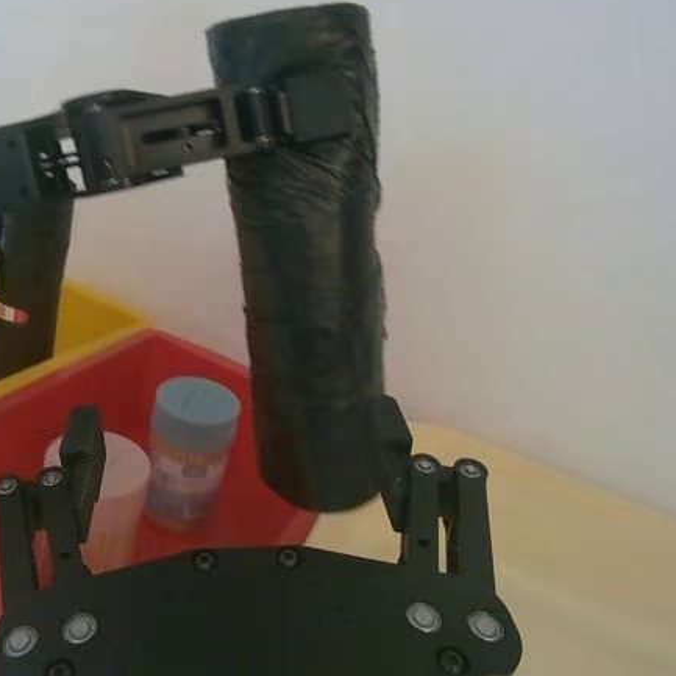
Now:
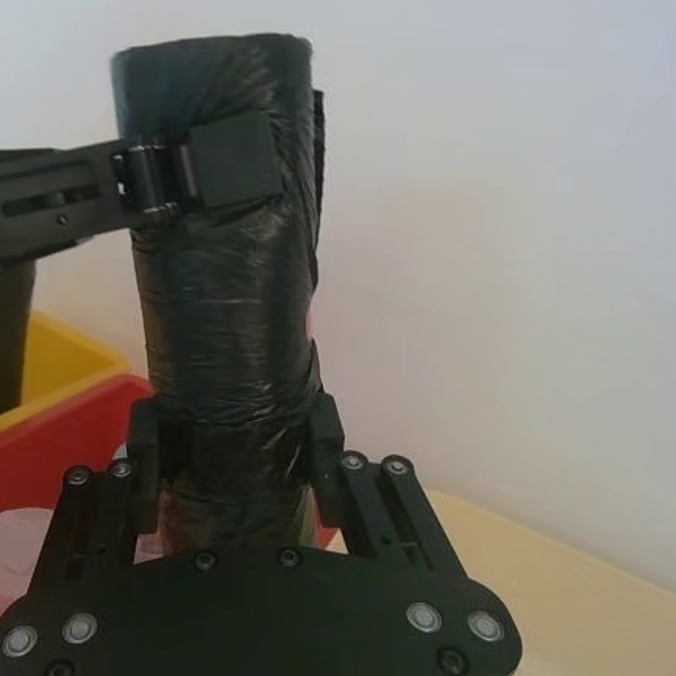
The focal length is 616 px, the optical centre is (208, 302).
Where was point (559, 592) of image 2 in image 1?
[540, 507]
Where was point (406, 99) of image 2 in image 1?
[411, 77]
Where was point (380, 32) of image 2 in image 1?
[388, 17]
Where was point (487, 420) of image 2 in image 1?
[479, 363]
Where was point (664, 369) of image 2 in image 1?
[630, 311]
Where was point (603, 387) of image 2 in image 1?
[579, 330]
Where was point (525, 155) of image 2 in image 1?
[515, 127]
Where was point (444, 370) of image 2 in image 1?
[441, 319]
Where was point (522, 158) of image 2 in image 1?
[512, 129]
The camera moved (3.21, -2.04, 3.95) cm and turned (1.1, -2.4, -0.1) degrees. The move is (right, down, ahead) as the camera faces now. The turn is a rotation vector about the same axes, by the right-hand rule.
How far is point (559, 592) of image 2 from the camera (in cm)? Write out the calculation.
Same point in image 1: (540, 507)
Lens distortion: small
Without the rotation = (540, 507) rotated by (-1.1, 2.4, 0.1) degrees = (576, 526)
Parallax in y = 526 - 592 = -66 px
Pixels from centre = 526 - 302 = 224 px
Depth = (focal length × move down - pixels from centre × move ahead) / parallax = (616 × (-2.04) - 224 × 3.95) / (-66) = (-1256.64 - 884.8) / (-66) = -2141.44 / (-66) = 32.4 cm
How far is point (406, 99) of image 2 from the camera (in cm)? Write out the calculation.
Same point in image 1: (411, 77)
Lens distortion: small
Without the rotation = (411, 77) rotated by (-1.1, 2.4, 0.1) degrees = (439, 87)
Parallax in x = 439 - 406 = 33 px
Pixels from centre = 439 - 208 = 231 px
Depth = (focal length × move right - pixels from centre × move ahead) / parallax = (616 × 3.21 - 231 × 3.95) / 33 = (1977.36 - 912.45) / 33 = 1064.91 / 33 = 32.3 cm
